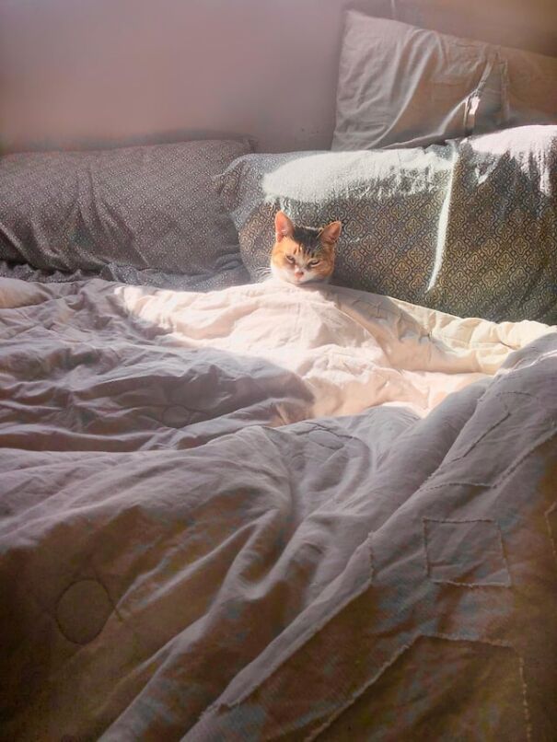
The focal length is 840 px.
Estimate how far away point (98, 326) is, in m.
1.17
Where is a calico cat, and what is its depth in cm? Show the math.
Pixel: (303, 250)
Edges: (271, 252), (334, 249)
Apparent size = √((334 - 271)² + (252 - 249)²) = 63 px
Physical size ≈ 9.5 cm
Distance from the camera = focal length · physical size / apparent size = 840 · 9.5 / 63 = 126.7 cm
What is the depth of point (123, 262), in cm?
143.7
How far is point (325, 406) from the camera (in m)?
1.00
